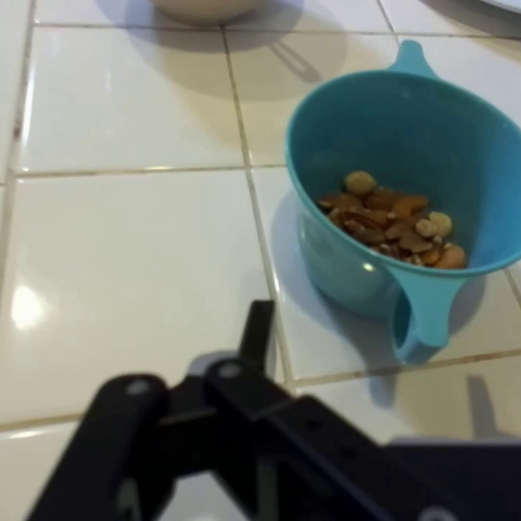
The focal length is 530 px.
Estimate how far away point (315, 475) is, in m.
0.082
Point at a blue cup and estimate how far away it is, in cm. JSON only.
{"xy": [448, 163], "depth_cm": 22.9}
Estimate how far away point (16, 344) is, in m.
0.188
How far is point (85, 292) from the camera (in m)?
0.204
